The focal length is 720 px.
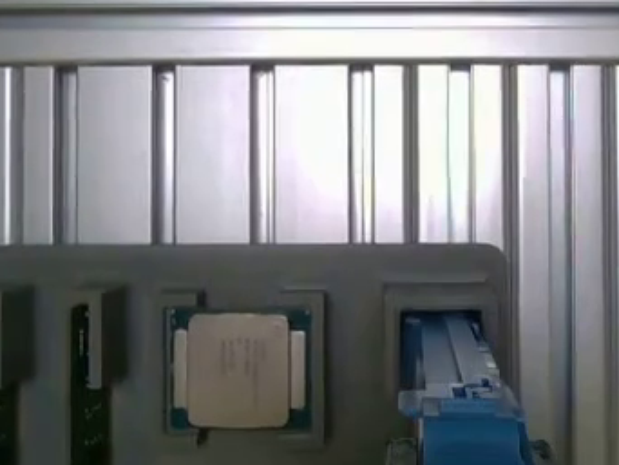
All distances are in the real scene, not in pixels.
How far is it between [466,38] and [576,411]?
0.156 m

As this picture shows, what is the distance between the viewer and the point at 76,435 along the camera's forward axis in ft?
0.887

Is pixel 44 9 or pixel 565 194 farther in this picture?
pixel 44 9

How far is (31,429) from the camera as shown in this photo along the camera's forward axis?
0.293 m

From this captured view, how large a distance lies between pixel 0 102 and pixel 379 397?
191 millimetres

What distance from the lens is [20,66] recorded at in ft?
0.987

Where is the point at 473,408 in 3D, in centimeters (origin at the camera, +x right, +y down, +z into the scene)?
(2.7, 2.9, 11.7)

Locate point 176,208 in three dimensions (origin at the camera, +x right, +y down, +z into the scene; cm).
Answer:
(-5.2, -1.0, 29.4)

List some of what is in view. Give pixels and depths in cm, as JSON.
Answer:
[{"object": "small square silver chip", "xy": [238, 368], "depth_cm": 26.9}, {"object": "holder", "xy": [359, 281], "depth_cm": 27.6}]

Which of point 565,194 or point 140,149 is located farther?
point 140,149

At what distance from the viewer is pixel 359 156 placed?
0.284m

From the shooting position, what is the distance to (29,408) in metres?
0.293

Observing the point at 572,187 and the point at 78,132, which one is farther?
the point at 78,132

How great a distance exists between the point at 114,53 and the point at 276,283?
0.113 m

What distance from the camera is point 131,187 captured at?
0.296m

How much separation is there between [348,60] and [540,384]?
0.493ft

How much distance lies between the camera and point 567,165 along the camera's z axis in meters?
0.274

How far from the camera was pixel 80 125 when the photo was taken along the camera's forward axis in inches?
11.72
